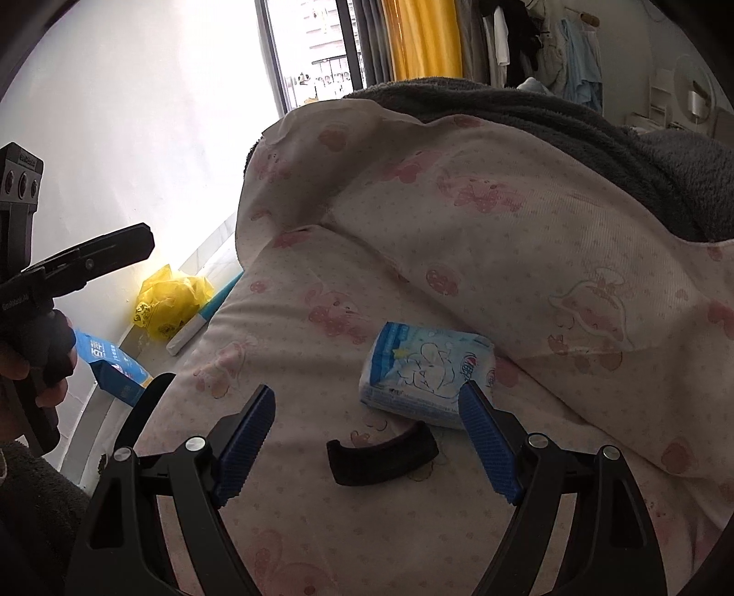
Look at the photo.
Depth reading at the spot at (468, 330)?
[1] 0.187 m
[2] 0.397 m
1
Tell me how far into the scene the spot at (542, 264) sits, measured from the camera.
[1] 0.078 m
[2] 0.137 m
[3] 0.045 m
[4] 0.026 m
2
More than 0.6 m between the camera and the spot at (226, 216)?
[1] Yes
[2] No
1
